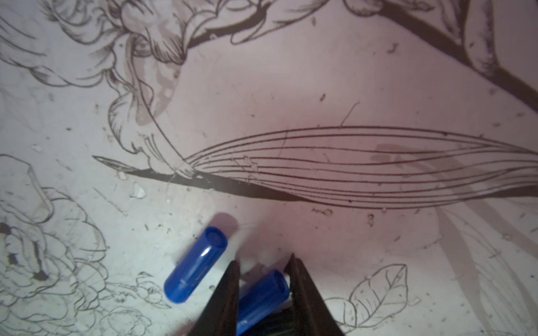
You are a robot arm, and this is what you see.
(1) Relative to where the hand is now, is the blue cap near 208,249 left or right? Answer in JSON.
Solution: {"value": "left"}
